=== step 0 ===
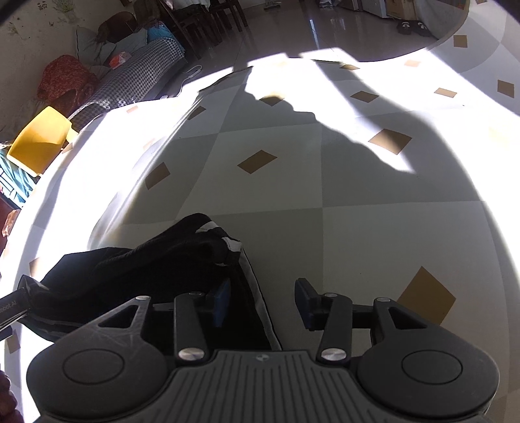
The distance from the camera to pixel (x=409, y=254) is 17.1 centimetres.
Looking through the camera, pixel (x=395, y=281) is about 16.6 centimetres away.
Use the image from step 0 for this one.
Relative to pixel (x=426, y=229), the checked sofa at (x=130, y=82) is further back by 82.9 centimetres.
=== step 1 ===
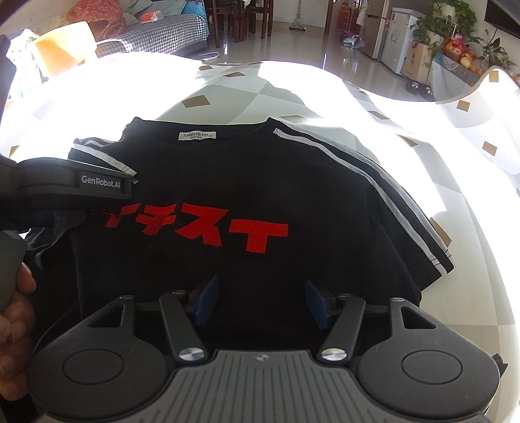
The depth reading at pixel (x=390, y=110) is 48.4 centimetres.
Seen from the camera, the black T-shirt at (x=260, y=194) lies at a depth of 20.3 centimetres.
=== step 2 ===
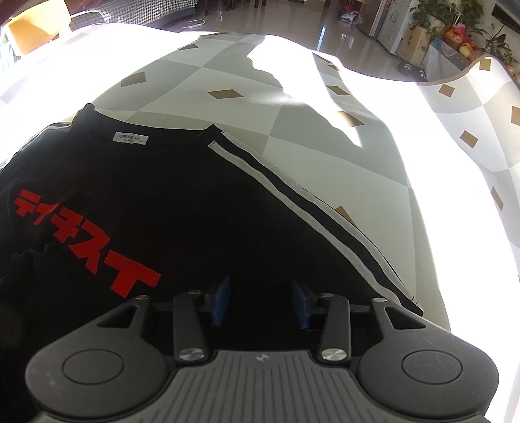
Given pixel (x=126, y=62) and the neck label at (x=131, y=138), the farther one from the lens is pixel (x=126, y=62).
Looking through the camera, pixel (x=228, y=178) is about 19.5 centimetres away.
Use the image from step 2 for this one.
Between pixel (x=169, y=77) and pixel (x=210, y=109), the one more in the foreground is pixel (x=210, y=109).
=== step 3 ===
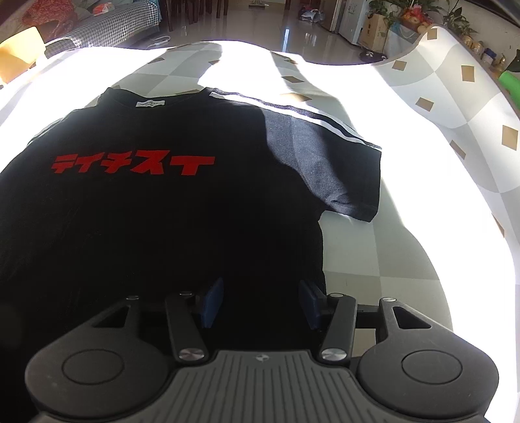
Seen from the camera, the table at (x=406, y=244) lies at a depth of 21.0 centimetres.
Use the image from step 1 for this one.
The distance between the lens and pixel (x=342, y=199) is 19.9 centimetres.
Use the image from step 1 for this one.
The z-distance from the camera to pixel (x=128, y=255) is 16.3 centimetres.
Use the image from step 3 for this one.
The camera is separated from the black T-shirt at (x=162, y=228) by 18.9 centimetres.
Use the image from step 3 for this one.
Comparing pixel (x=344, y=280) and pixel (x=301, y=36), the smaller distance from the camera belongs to pixel (x=344, y=280).
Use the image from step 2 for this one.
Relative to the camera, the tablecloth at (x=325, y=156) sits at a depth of 23.9 centimetres.
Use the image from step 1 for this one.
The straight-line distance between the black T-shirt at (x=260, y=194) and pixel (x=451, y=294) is 19.3 centimetres.
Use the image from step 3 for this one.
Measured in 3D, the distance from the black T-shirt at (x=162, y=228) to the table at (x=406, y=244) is 22.9 centimetres.
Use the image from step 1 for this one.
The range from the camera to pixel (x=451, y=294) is 15.7 centimetres.
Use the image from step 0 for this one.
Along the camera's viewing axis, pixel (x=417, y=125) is 23.9 centimetres out.
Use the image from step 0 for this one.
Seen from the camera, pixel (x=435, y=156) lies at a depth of 20.7 centimetres.
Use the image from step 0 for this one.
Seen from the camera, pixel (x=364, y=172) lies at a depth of 22.6 centimetres.
